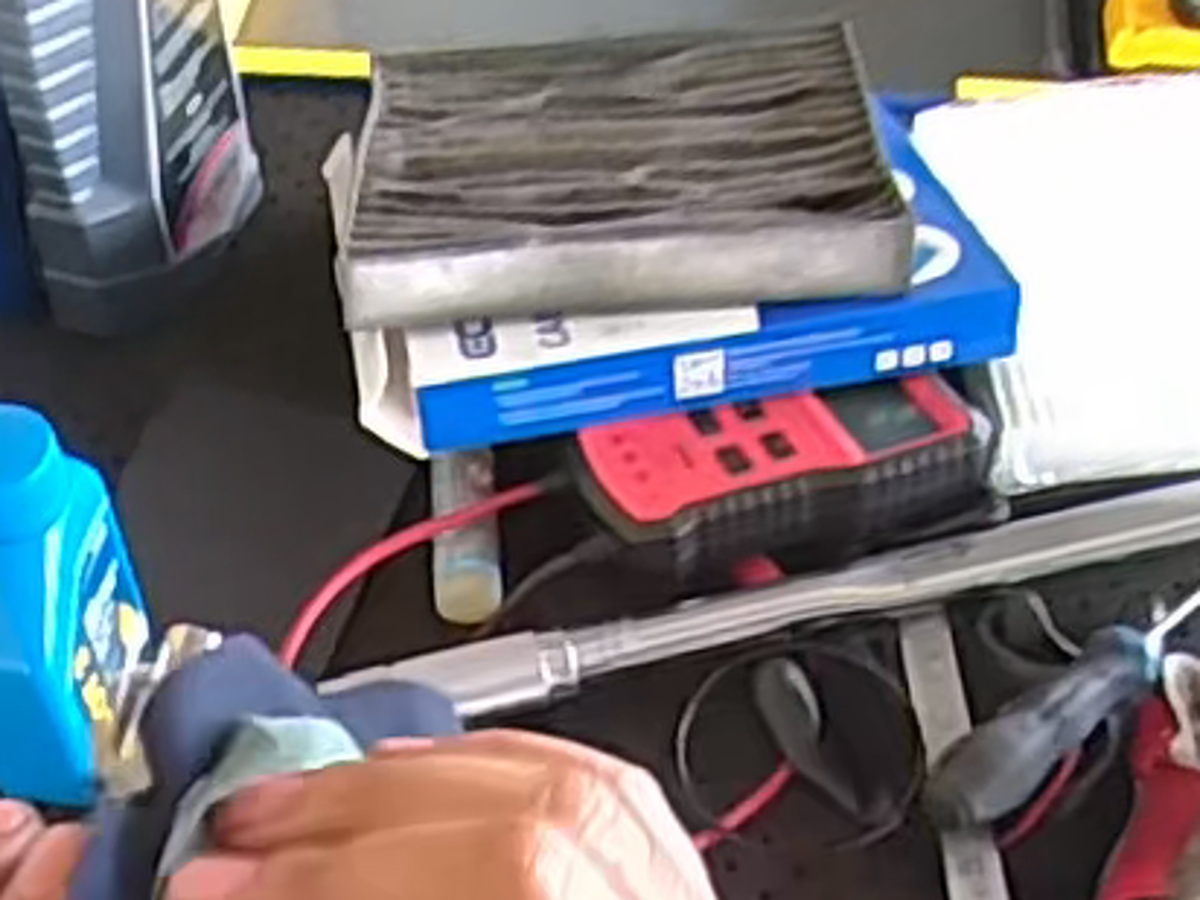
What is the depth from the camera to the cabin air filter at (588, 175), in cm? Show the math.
Edges: (336, 233), (905, 193)
Actual size across the view: about 23.3 cm
Apparent size = sqrt((905 - 336)^2 + (233 - 193)^2) = 570 px
Focal length: about 1720 px
Distance = focal length * actual size / apparent size = 1720 * 23.3 / 570 = 70.3 cm
